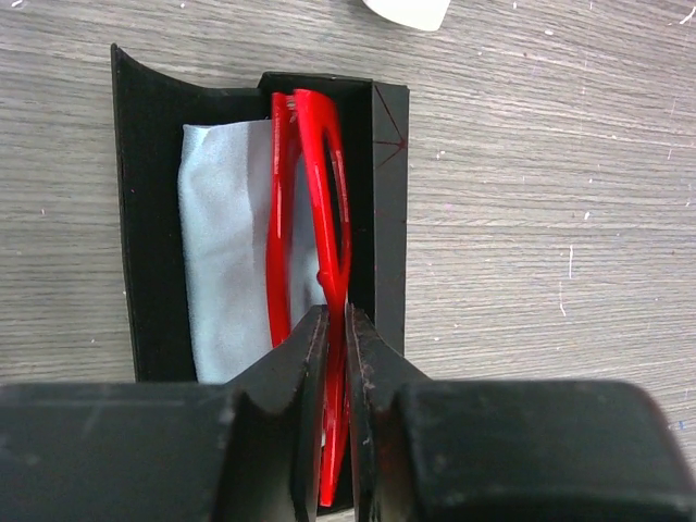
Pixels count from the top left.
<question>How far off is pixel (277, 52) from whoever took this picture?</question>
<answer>Its depth is about 15.6 cm.</answer>
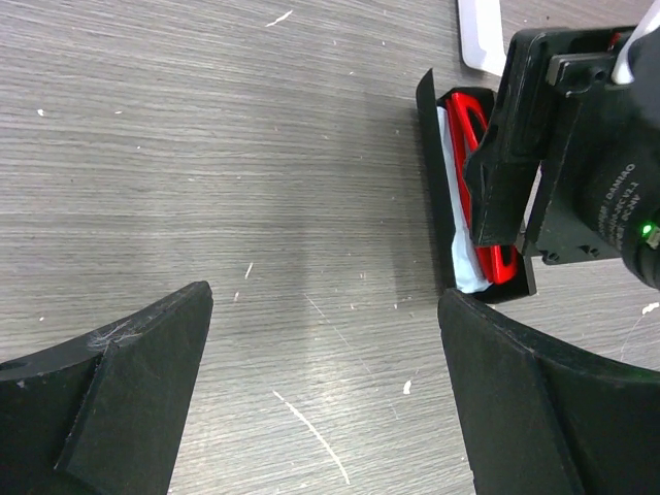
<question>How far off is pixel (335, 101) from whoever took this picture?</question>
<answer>Its depth is about 28.4 cm.</answer>
